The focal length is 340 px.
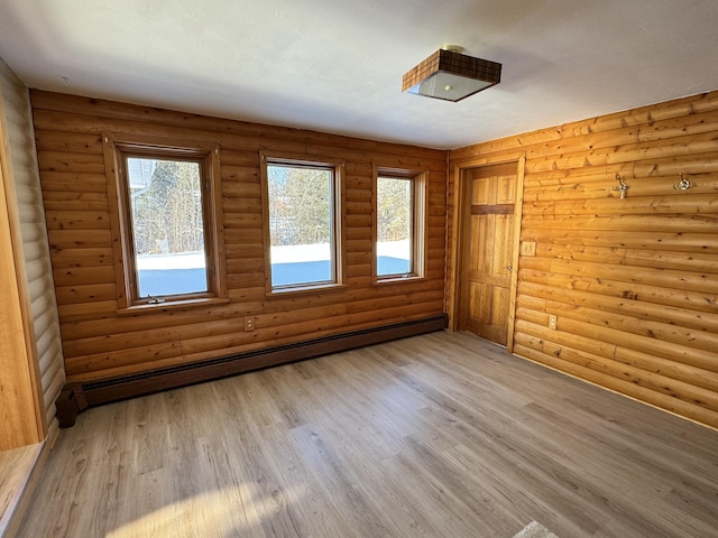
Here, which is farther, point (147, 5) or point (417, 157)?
point (417, 157)

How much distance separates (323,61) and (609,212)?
266 cm

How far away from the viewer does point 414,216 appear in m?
4.52

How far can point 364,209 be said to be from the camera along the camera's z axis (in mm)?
3951

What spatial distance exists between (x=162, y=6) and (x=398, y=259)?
11.4ft

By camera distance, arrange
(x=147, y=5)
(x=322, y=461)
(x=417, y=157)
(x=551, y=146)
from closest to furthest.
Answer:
(x=147, y=5) → (x=322, y=461) → (x=551, y=146) → (x=417, y=157)

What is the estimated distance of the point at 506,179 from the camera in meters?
3.94

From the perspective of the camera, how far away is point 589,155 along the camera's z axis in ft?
10.1

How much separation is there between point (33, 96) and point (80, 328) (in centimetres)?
170

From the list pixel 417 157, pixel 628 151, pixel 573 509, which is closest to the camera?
pixel 573 509

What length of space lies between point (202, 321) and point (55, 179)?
1.52 meters

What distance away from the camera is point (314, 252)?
12.5 feet

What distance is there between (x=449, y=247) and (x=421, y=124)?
1834mm

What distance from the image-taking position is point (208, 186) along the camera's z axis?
3.12 metres

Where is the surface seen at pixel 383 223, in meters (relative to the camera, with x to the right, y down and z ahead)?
(0.30, -0.56, 4.25)

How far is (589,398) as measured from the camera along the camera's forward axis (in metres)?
2.89

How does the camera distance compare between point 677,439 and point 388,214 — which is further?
point 388,214

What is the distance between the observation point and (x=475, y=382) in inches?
124

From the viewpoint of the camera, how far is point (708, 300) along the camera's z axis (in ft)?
8.01

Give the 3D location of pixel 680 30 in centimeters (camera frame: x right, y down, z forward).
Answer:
(151, -112, 161)

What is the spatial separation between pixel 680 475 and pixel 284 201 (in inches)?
142

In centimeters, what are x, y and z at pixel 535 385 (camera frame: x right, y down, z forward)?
(161, 106, 312)

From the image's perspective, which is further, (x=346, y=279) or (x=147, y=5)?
(x=346, y=279)
